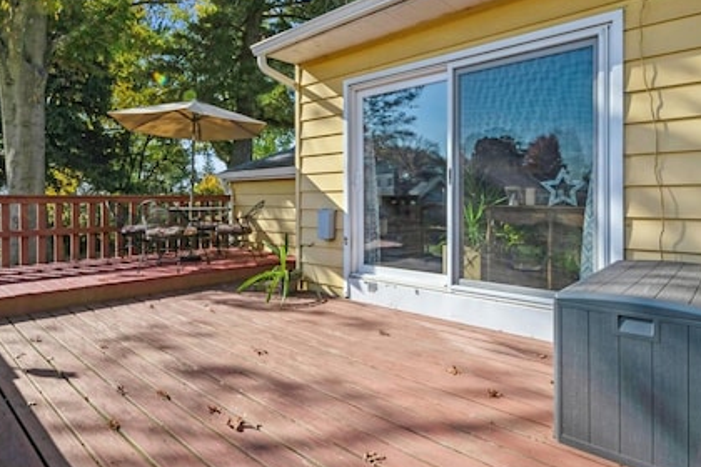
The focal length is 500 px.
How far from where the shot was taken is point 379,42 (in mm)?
4104

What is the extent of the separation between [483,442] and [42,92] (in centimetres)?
842

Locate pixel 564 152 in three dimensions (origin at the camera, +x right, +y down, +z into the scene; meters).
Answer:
(1.33, -0.51, 3.10)

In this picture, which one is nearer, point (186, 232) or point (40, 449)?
point (40, 449)

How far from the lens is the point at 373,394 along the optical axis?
2481 mm

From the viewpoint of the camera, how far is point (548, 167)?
3.18 metres

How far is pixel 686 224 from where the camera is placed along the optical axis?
8.89 ft

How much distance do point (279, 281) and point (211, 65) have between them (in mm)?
8009

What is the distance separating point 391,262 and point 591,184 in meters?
1.76

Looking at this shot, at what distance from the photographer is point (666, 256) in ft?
9.15

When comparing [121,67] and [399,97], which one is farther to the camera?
[121,67]

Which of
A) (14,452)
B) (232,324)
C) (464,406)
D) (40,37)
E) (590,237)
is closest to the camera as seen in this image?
(14,452)

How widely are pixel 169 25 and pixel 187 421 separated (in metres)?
11.5

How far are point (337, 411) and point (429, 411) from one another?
1.34 feet

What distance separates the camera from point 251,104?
11853mm

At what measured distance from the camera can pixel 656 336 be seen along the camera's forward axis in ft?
5.65

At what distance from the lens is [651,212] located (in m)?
2.81

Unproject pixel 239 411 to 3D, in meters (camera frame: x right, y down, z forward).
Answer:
(-0.50, 0.79, 2.30)

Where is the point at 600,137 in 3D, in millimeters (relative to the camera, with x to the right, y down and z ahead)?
(1479, -575, 2955)

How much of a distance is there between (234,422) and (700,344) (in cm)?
175

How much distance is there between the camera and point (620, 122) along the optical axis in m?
2.85

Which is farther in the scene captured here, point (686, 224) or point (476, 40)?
point (476, 40)

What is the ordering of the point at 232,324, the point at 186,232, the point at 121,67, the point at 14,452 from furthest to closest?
the point at 121,67 → the point at 186,232 → the point at 232,324 → the point at 14,452
